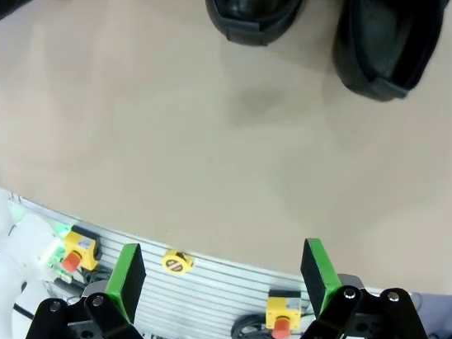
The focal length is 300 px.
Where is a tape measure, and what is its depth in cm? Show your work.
Location: (177, 261)
Edges: (164, 256), (191, 269)
Apparent size = √((191 - 164)² + (269 - 256)²) = 30 px
Physical size ≈ 6.4 cm
Distance = focal length · physical size / apparent size = 300 · 6.4 / 30 = 64.0 cm
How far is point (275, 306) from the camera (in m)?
0.575
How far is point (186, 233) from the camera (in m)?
0.397
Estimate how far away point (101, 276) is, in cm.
71.8
